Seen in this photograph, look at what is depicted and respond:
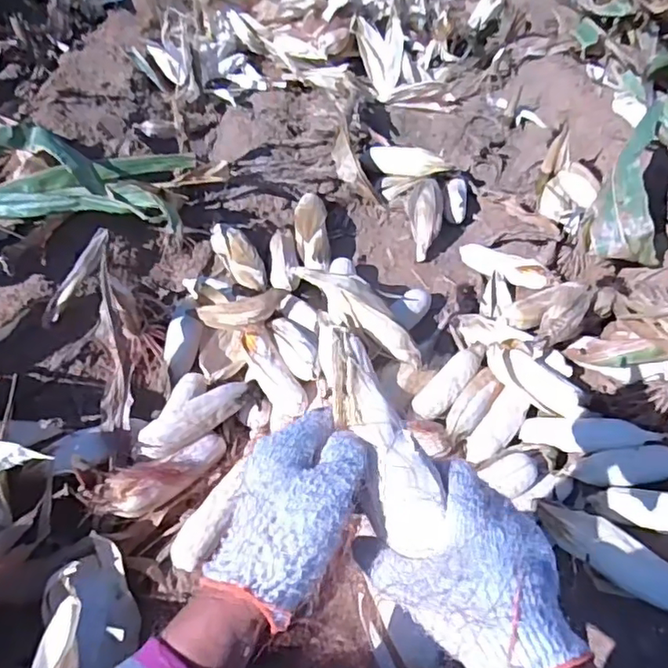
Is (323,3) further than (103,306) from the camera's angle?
Yes

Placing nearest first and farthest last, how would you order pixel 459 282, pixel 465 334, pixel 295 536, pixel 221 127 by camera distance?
1. pixel 295 536
2. pixel 465 334
3. pixel 459 282
4. pixel 221 127

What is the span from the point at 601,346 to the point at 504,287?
0.233 meters

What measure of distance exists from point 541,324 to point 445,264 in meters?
0.287

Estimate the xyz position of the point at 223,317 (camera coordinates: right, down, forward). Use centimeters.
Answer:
(-19.4, -2.8, 98.7)

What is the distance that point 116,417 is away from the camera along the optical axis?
0.846 metres

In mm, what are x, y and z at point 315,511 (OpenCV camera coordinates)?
(-10, 95, 303)

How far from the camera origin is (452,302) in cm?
111.8

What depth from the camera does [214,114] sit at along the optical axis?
1547 millimetres

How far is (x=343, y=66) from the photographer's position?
5.246 ft

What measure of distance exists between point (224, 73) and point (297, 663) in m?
1.513

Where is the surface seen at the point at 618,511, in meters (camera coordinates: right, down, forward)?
(0.414, 0.258, 0.821)

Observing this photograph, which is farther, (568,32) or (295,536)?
(568,32)

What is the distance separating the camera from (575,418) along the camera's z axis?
3.021 feet

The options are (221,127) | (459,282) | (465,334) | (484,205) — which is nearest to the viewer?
(465,334)

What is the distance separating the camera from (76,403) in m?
0.920

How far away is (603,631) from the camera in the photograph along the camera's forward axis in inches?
29.88

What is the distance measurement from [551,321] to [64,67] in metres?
1.448

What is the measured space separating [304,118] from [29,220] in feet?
2.522

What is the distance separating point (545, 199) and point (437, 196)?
0.254 metres

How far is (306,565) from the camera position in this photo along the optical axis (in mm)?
297

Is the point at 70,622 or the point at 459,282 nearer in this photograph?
the point at 70,622

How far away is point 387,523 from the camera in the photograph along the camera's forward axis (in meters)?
0.344
